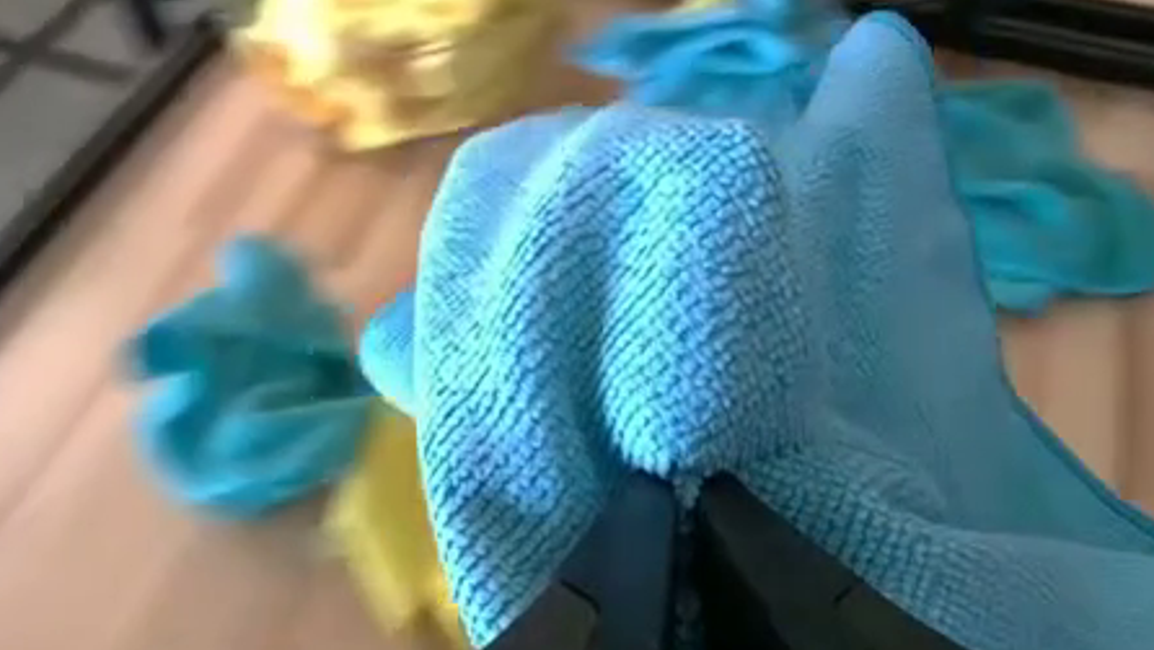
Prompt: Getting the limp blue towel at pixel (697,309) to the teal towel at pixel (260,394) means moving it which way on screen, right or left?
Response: left

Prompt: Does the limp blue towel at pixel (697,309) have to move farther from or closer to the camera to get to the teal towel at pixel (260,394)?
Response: farther

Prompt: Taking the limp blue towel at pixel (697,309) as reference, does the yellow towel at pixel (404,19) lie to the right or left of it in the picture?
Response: left

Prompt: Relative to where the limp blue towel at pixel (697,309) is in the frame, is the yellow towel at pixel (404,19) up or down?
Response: up

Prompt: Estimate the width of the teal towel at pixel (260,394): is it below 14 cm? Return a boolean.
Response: true

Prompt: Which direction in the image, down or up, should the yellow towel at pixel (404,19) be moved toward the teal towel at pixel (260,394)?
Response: down

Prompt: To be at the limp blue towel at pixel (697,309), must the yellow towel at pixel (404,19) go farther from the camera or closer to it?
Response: closer

